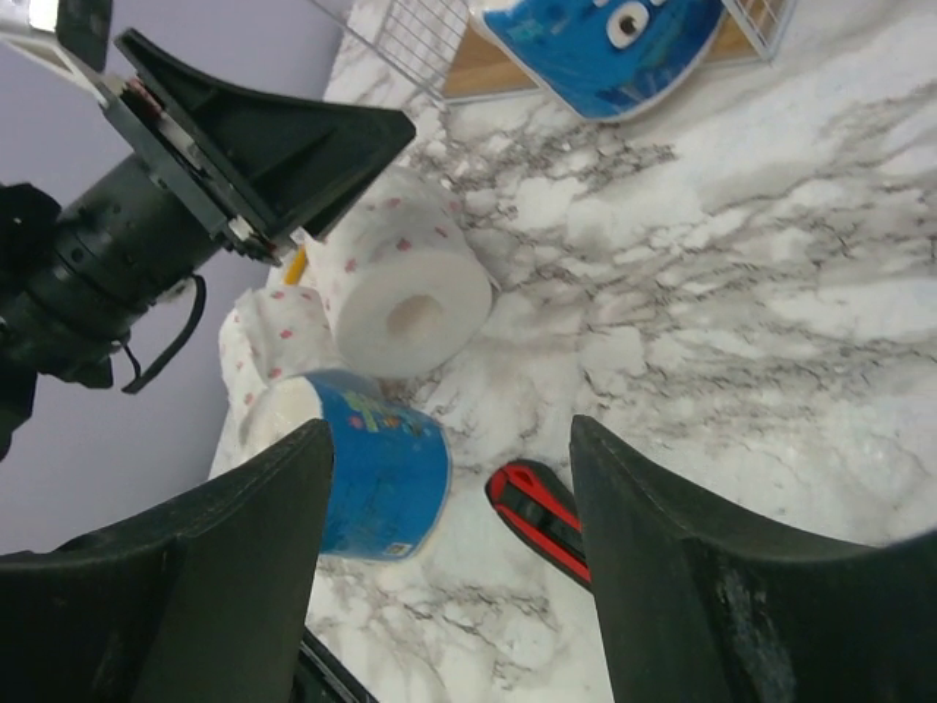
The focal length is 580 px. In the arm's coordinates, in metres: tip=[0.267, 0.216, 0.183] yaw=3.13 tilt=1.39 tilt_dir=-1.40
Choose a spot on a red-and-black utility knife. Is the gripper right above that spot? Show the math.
Red-and-black utility knife: pixel (524, 491)
Going straight down, the gripper lands at: (730, 508)
Gap right in the picture ~ -0.104 m
Gap up in the picture ~ 0.022 m
Picture right, in the arm's axes = (cos(yaw), sin(yaw)) = (cos(3.13), sin(3.13)) = (-1.000, 0.012)
Picture up, in the arm's axes = (-sin(yaw), cos(yaw)) = (-0.012, -1.000)
Move = gap right * picture right + gap up * picture up = -0.104 * (-1.000, 0.012) + 0.022 * (-0.012, -1.000) = (0.104, -0.023) m
Goal = tip + move = (0.267, 0.216) + (0.104, -0.023) = (0.371, 0.193) m
Length of the move = sqrt(0.104**2 + (-0.023)**2) = 0.107 m
Lined up (within 0.02 m)? 0.107 >= 0.02, so no
